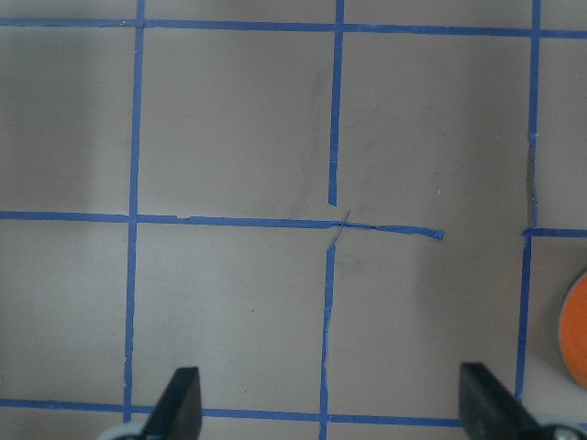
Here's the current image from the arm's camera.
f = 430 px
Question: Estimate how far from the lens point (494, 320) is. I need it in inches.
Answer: 20.4in

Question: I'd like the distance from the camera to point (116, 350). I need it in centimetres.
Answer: 53.0cm

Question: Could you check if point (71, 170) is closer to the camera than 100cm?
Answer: yes

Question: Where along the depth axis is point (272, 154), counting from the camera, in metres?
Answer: 0.518m

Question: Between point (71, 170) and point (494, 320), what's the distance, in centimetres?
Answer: 55.1cm

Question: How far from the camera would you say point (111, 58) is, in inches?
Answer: 20.4in

